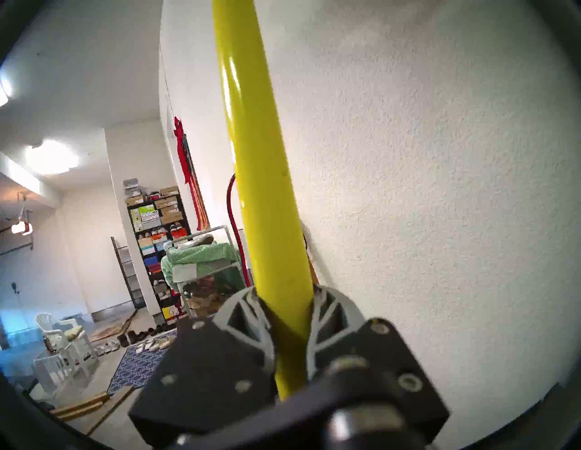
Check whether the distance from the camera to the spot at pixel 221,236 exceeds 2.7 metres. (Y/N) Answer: N
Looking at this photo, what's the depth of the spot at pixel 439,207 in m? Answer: 0.25 metres from the camera.
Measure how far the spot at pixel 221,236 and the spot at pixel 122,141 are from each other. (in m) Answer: I get 3.26 metres.
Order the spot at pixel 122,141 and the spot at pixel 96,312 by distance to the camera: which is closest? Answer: The spot at pixel 122,141, by the look of it.
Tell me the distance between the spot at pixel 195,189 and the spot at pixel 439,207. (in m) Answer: About 1.74 metres.
